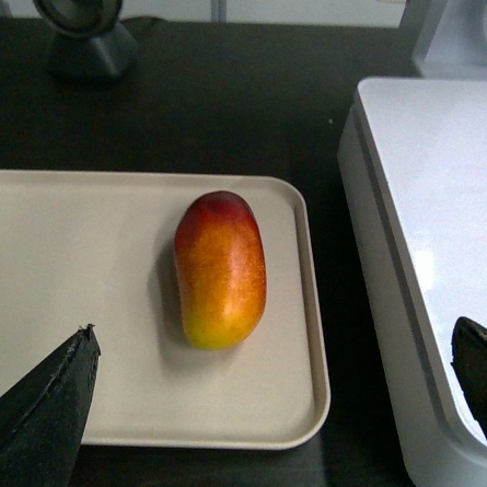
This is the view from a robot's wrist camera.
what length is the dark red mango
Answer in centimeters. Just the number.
10.7
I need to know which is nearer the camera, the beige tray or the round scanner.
beige tray
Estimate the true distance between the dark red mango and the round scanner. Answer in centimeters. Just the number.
34.0
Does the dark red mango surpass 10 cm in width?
No.
